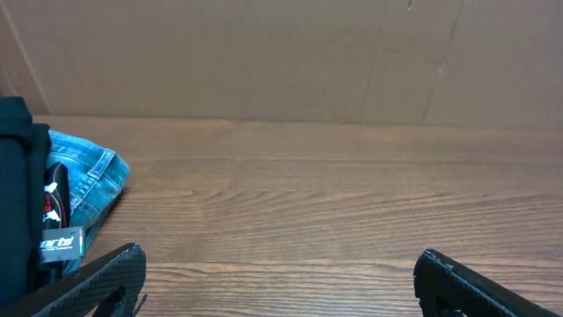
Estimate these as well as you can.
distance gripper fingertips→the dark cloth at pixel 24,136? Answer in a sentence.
Measured at the fingertips, my distance to the dark cloth at pixel 24,136 is 282 mm.
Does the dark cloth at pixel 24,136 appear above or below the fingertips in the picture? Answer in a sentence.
The dark cloth at pixel 24,136 appears above the fingertips in the picture.
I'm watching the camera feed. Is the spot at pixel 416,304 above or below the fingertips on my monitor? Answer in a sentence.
In the picture, the spot at pixel 416,304 is below the fingertips.
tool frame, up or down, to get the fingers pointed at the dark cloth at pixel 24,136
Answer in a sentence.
To aim directly at the dark cloth at pixel 24,136, the end effector must shift, in its own frame, down.
